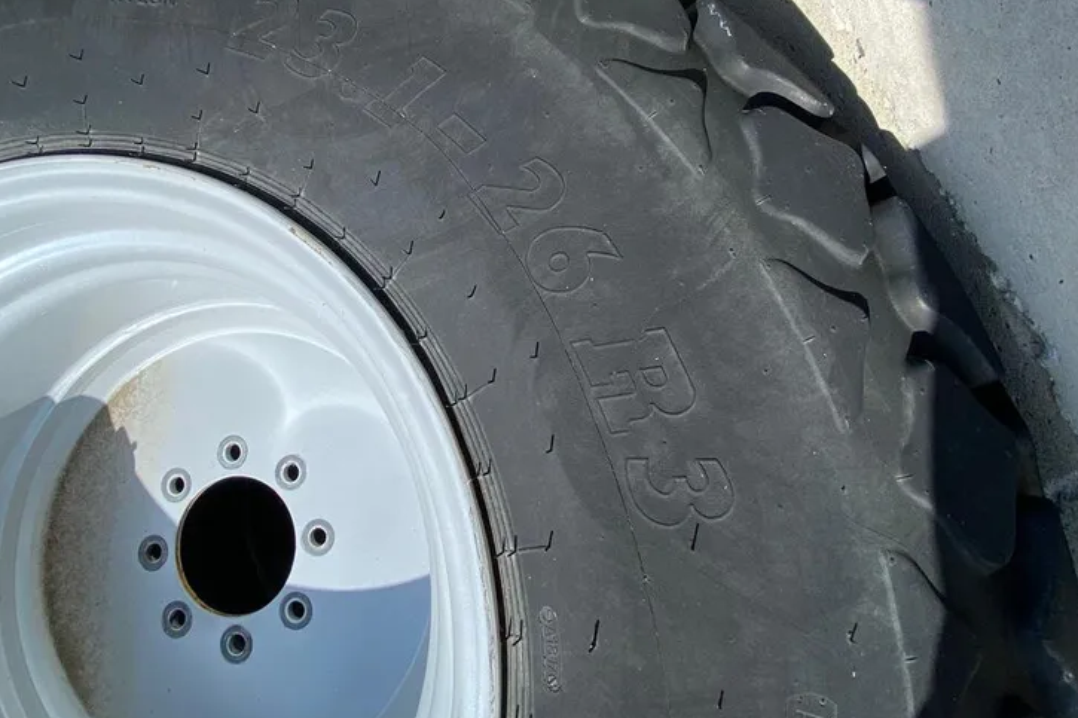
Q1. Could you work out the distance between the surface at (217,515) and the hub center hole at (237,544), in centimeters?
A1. My estimate is 4.2 cm.

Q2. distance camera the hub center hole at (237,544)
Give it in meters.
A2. Its depth is about 1.687 m.

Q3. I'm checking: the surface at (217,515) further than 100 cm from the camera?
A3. Yes.

